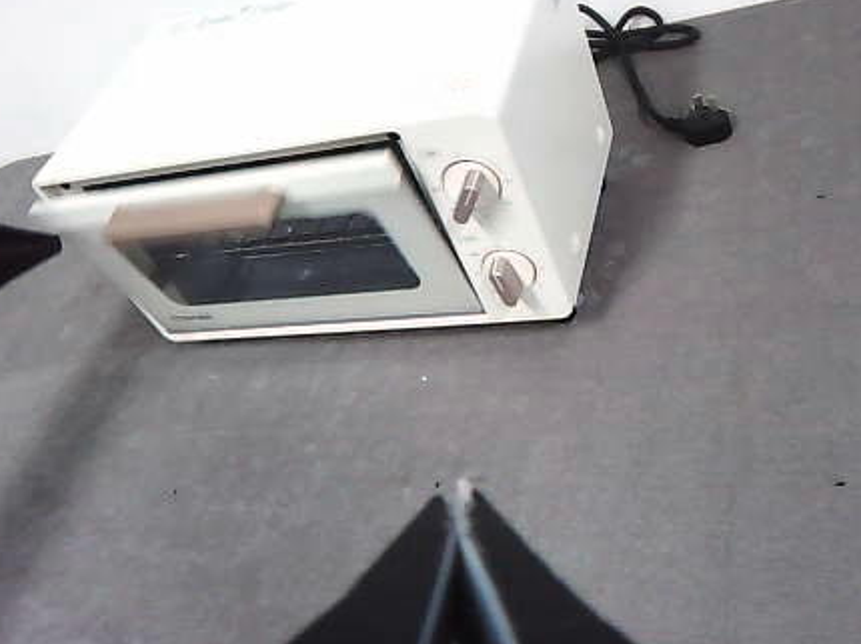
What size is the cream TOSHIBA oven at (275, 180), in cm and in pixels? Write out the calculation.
True span ~ 42.9 cm
Endpoints: (49, 223), (608, 118)
Apparent span = sqrt((608 - 49)**2 + (223 - 118)**2) = 569 px
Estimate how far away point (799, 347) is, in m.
0.580
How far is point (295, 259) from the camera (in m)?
0.660
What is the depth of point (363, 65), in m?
0.589
